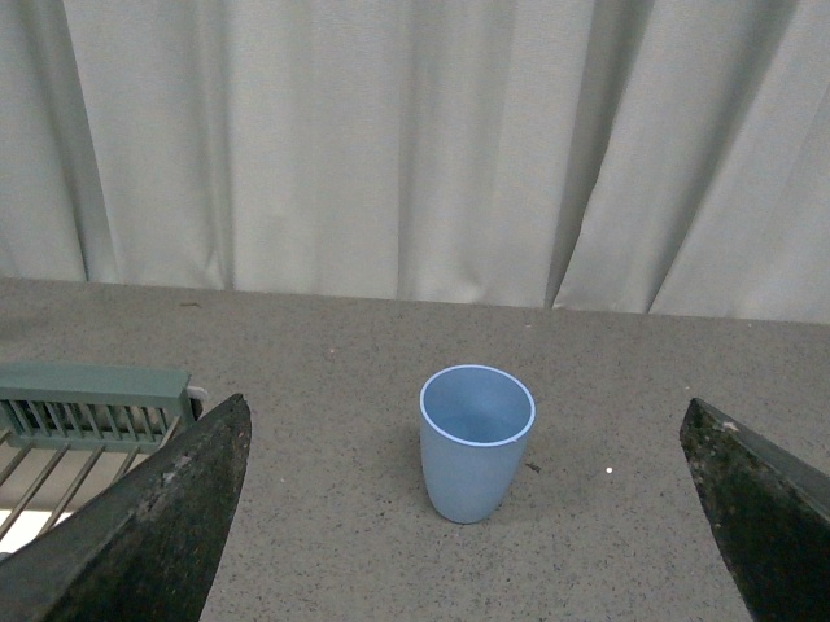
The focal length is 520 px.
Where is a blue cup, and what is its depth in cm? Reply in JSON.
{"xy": [476, 408], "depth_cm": 40.2}
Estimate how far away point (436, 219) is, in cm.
62.5
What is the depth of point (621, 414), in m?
0.51
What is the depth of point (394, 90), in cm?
53.5
